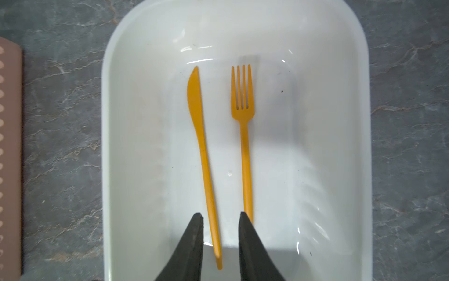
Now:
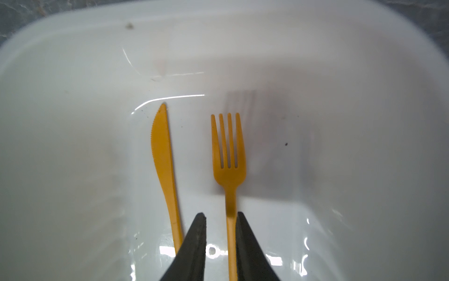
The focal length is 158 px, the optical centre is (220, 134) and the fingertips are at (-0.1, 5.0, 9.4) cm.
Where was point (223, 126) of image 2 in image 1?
[239, 75]
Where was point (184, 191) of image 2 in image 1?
[210, 133]
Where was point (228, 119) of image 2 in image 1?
[243, 69]
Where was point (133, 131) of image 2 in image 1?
[173, 87]
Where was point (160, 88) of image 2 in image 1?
[195, 54]
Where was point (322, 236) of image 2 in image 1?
[310, 170]
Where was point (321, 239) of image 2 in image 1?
[309, 173]
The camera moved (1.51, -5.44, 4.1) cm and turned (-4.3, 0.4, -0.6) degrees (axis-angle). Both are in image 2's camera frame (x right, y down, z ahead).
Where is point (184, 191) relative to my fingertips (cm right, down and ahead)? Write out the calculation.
Same point in image 1: (210, 133)
Lens distortion: small
Corrected for the turn = (210, 133) rotated by (4.3, -0.4, 0.6) degrees = (209, 121)
Parallax in y = 121 − 191 = -70 px
Pixels from centre = 121 − 134 = -13 px
Depth = (focal length × move down − pixels from centre × move ahead) ÷ parallax = (158 × (-5.44) − (-13) × 4.1) ÷ (-70) = (-859.52 − (-53.3)) ÷ (-70) = -806.22 ÷ (-70) = 11.5 cm
Right of the camera ≈ -2.6 cm
Down from the camera ≈ 3.9 cm
Offset = (right, down, depth) − fingertips = (-2.6, 3.9, 11.5) − (-0.1, 5.0, 9.4) = (-2.5, -1.1, 2.1) cm
Is that point where the fingertips would close? no
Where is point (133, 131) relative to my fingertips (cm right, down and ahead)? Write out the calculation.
Same point in image 1: (173, 87)
Lens distortion: small
Corrected for the turn = (173, 87) rotated by (4.3, -0.4, 0.6) degrees = (171, 73)
Parallax in y = 73 − 131 = -58 px
Pixels from centre = 73 − 134 = -61 px
Depth = (focal length × move down − pixels from centre × move ahead) ÷ parallax = (158 × (-5.44) − (-61) × 4.1) ÷ (-58) = (-859.52 − (-250.1)) ÷ (-58) = -609.42 ÷ (-58) = 10.5 cm
Right of the camera = (x − centre x) × depth ÷ focal length = (133 − 220) × 10.5 ÷ 158 = -5.8 cm
Down from the camera = (y − centre y) × depth ÷ focal length = (131 − 134) × 10.5 ÷ 158 = -0.2 cm
Offset = (right, down, depth) − fingertips = (-5.8, -0.2, 10.5) − (-0.1, 5.0, 9.4) = (-5.7, -5.2, 1.1) cm
Is that point where the fingertips would close? no
